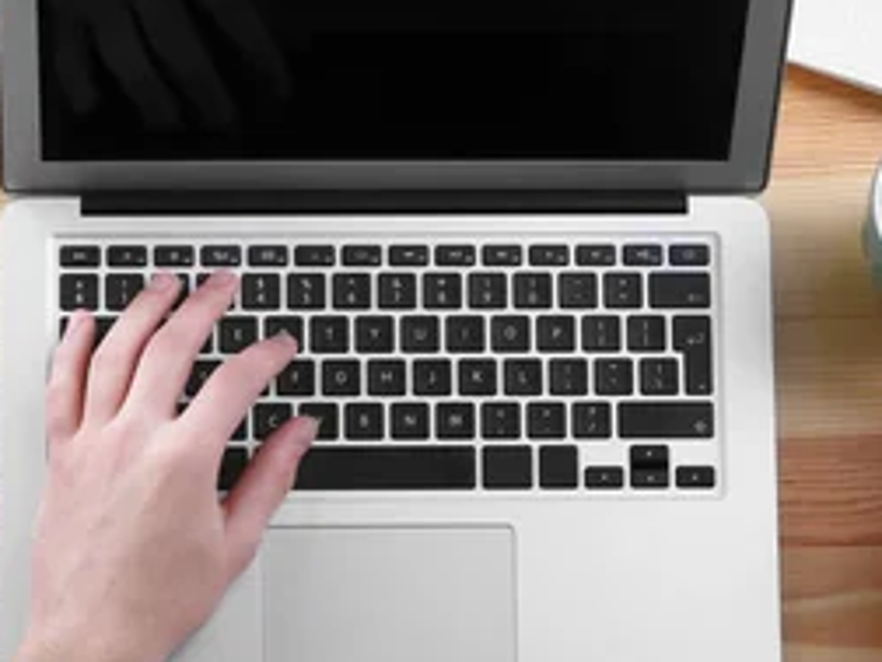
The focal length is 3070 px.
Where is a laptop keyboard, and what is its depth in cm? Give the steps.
Location: (460, 359)
Edge pixels: (61, 309), (712, 387)
Apparent span = sqrt((712 - 61)^2 + (387 - 309)^2) = 656 px
Physical span ≈ 26.9 cm
Distance from the camera = focal length * physical span / apparent span = 3070 * 26.9 / 656 = 125.9 cm
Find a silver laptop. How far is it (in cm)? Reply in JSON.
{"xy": [428, 264], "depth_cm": 126.4}
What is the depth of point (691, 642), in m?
1.242
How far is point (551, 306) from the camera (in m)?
1.262
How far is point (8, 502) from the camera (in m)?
1.255
